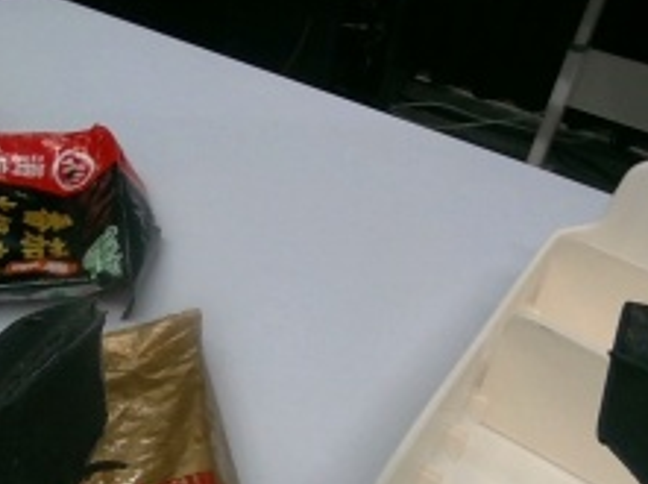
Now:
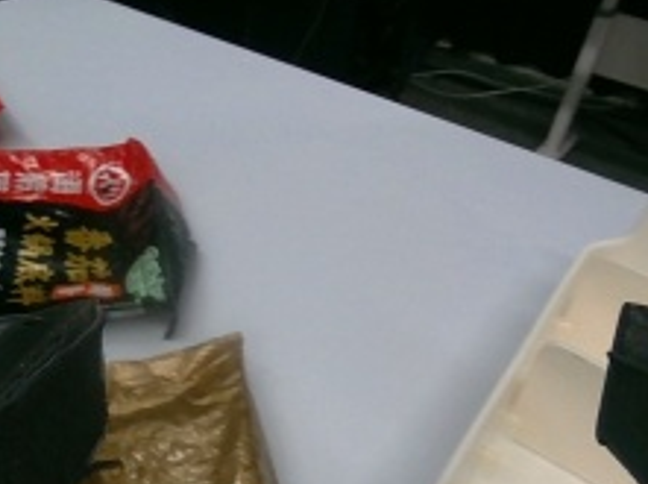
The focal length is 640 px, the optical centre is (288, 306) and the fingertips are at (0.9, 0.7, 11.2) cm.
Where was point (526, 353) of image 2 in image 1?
[492, 329]
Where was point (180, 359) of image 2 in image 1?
[135, 335]
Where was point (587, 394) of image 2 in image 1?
[561, 379]
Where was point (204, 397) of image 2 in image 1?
[157, 371]
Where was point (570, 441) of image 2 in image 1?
[541, 426]
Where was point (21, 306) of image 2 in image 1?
out of view
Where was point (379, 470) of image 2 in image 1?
[339, 451]
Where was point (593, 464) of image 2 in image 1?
[568, 451]
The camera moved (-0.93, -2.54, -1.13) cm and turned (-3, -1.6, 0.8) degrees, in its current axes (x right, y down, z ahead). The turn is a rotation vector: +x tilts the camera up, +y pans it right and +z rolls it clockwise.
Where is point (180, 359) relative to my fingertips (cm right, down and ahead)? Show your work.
Same point in image 1: (135, 335)
Lens distortion: small
Corrected for the turn = (135, 335) rotated by (3, 1.6, -0.8) degrees = (154, 303)
Shift in y = 303 - 359 = -56 px
Pixels from centre = 303 - 306 = -3 px
Depth = (focal length * move down - pixels from centre * move ahead) / shift = (640 * (-2.54) - (-3) * (-1.13)) / (-56) = (-1625.6 - 3.39) / (-56) = -1628.99 / (-56) = 29.1 cm
Right of the camera = (x - centre x) * depth / focal length = (180 - 288) * 29.1 / 640 = -4.9 cm
Down from the camera = (y - centre y) * depth / focal length = (359 - 306) * 29.1 / 640 = 2.4 cm
Offset = (right, down, depth) - fingertips = (-4.9, 2.4, 29.1) - (0.9, 0.7, 11.2) = (-5.8, 1.7, 17.9) cm
Between the fingers? no
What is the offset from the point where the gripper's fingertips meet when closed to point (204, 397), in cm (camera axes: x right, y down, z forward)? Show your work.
Same point in image 1: (157, 371)
Lens distortion: small
Corrected for the turn = (157, 371) rotated by (3, 1.6, -0.8) degrees = (177, 339)
Shift in y = 339 - 397 = -58 px
Pixels from centre = 339 - 306 = 33 px
Depth = (focal length * move down - pixels from centre * move ahead) / shift = (640 * (-2.54) - 33 * (-1.13)) / (-58) = (-1625.6 - (-37.29)) / (-58) = -1588.31 / (-58) = 27.4 cm
Right of the camera = (x - centre x) * depth / focal length = (204 - 288) * 27.4 / 640 = -3.6 cm
Down from the camera = (y - centre y) * depth / focal length = (397 - 306) * 27.4 / 640 = 3.9 cm
Offset = (right, down, depth) - fingertips = (-3.6, 3.9, 27.4) - (0.9, 0.7, 11.2) = (-4.5, 3.2, 16.2) cm
Between the fingers? no
